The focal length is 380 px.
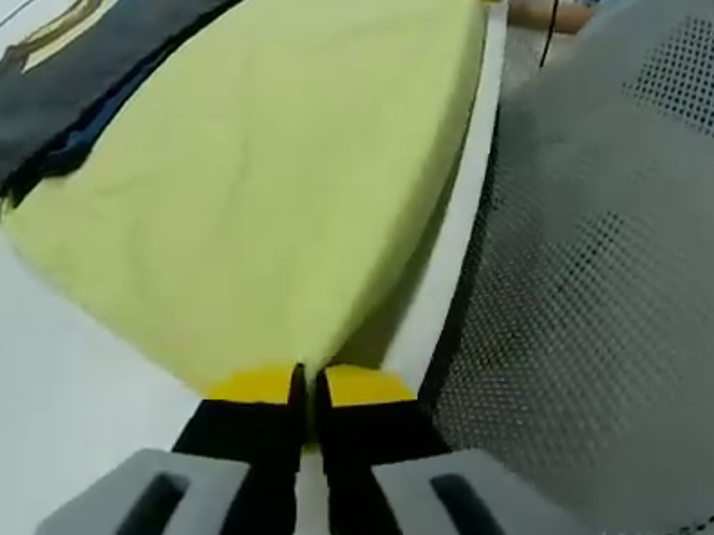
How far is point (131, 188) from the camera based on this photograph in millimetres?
161

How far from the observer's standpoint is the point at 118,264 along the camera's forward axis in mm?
146

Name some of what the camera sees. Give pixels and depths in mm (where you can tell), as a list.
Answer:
- large yellow garment (270, 140): 179 mm
- grey mesh chair (649, 248)

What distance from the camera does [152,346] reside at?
13.5 cm

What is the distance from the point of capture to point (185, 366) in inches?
5.24

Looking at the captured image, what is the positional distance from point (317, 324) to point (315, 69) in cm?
15.5

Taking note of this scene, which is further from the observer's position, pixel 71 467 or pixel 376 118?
pixel 376 118

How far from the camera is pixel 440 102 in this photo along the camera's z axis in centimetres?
19.0

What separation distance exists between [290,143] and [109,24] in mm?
227

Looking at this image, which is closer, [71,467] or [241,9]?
[71,467]

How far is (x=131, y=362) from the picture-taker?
133 mm

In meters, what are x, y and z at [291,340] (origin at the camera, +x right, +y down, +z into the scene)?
(-0.022, 0.026, 0.133)

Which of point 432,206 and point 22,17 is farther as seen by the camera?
point 22,17

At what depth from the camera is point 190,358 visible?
13.3 centimetres

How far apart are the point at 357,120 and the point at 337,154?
0.089 feet

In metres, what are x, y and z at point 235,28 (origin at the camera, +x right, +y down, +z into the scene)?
(-0.083, -0.169, 0.223)

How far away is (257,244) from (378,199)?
0.05 metres

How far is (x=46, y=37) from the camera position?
21.6cm
